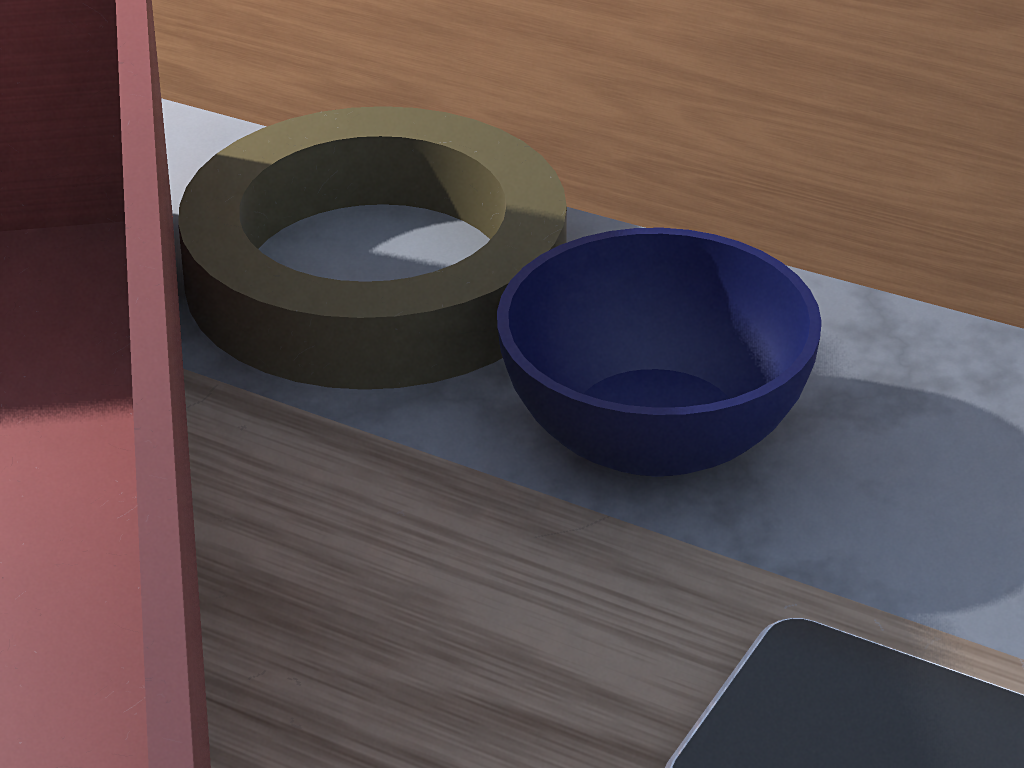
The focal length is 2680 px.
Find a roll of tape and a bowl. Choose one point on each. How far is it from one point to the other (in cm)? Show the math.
Roll of tape: at (360, 315), depth ≈ 71.8 cm
Bowl: at (658, 346), depth ≈ 73.3 cm
Offset across the image ≈ 8.1 cm
Depth offset = 73.3 - 71.8 = 1.5 cm
Straight-line distance = sqrt(offset across the image^2 + depth offset^2) = sqrt(8.1^2 + 1.5^2) = 8.2 cm
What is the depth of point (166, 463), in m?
0.512
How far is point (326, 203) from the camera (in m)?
0.802
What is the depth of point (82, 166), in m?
0.781
